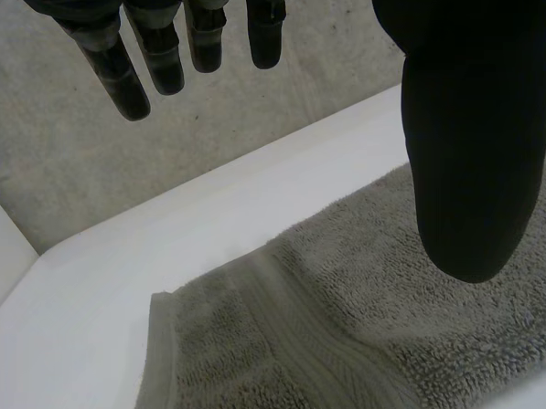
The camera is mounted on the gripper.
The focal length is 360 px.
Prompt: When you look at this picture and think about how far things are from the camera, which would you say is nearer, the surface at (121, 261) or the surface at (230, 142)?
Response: the surface at (121, 261)

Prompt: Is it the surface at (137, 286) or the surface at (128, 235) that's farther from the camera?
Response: the surface at (128, 235)

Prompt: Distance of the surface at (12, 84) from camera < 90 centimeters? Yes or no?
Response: yes

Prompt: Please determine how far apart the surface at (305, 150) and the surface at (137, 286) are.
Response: around 31.8 centimeters

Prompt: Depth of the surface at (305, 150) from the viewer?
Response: around 56.5 centimeters

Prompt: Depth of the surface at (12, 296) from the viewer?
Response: around 50.1 centimeters

